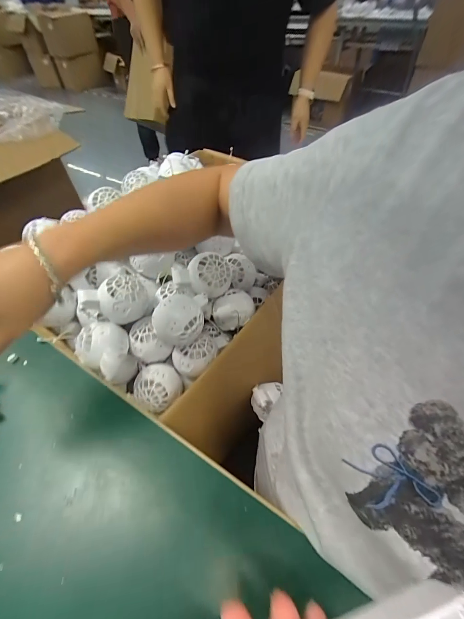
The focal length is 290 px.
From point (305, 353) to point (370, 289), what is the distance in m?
0.070

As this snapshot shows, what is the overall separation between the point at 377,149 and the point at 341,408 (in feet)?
0.533

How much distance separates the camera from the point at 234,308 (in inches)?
15.71

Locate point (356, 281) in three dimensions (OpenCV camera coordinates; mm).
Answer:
(80, -18, 184)

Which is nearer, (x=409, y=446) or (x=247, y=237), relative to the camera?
(x=409, y=446)

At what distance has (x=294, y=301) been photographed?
22.8 centimetres

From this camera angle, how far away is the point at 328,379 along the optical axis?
0.191 m

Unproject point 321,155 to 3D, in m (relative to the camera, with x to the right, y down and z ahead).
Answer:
(0.066, -0.114, 0.210)

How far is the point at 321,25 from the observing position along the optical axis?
885 mm

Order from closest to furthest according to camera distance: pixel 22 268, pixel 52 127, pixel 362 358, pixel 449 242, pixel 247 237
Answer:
pixel 449 242 < pixel 362 358 < pixel 22 268 < pixel 247 237 < pixel 52 127

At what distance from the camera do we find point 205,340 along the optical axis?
1.256 feet

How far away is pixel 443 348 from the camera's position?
0.154 meters

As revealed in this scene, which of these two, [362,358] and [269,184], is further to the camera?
[269,184]

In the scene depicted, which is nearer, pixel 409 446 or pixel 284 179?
pixel 409 446

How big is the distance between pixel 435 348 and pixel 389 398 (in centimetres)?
3.7

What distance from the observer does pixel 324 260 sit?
7.98 inches

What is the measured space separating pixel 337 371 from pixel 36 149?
110.5 cm

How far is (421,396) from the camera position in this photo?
0.519ft

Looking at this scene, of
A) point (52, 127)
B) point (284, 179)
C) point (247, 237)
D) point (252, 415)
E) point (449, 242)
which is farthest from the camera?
point (52, 127)

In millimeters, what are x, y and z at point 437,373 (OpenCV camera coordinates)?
(112, 35, 155)

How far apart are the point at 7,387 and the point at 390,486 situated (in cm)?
39.7

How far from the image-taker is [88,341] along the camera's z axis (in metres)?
0.341

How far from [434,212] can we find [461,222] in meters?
0.015
